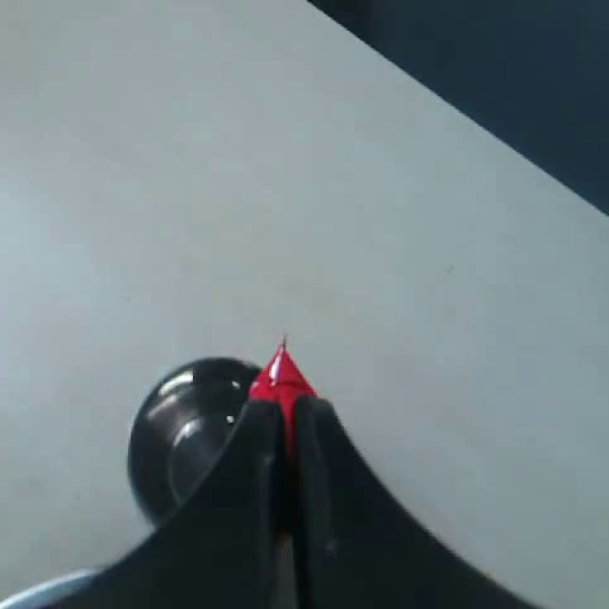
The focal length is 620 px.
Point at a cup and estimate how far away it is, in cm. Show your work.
Pixel: (182, 430)
Edges: (141, 508), (216, 358)
Size in pixels = sqrt((216 - 141)**2 + (508 - 358)**2) = 168 px
Physical size ~ 6.0 cm
Distance from the camera = focal length * physical size / size in pixels = 620 * 6.0 / 168 = 22.1 cm
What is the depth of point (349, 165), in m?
0.38
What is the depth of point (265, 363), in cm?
32.4
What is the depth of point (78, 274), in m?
0.34
